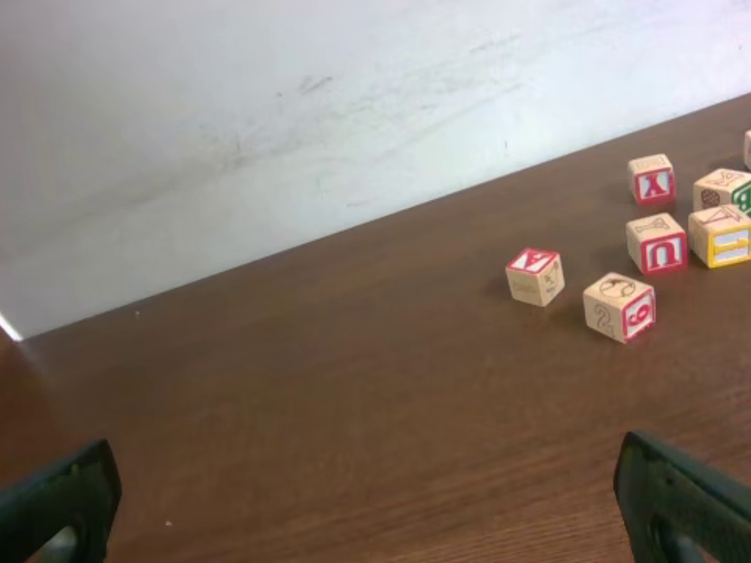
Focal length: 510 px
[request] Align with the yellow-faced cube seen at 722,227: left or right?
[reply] I'm going with right.
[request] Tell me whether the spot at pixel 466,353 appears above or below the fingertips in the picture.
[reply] The spot at pixel 466,353 appears above the fingertips in the picture.
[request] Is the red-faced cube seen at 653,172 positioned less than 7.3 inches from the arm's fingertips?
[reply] no
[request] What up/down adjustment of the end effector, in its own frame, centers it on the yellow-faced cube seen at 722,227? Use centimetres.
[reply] It's 4.4 centimetres down in the gripper's frame.
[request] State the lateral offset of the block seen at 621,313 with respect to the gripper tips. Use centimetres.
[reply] It comes to 15.6 centimetres to the right.
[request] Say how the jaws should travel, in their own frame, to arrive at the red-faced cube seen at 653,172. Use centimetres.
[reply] It's 24.4 centimetres to the right, 3.4 centimetres down and 36.4 centimetres forward.
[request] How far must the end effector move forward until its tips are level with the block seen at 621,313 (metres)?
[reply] 0.203 metres ahead.
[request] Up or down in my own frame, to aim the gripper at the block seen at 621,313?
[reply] In the gripper frame, the vertical direction toward the block seen at 621,313 is down.
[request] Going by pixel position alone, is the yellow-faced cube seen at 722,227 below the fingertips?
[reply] No.
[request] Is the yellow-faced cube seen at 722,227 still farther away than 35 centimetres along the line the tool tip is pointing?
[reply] no
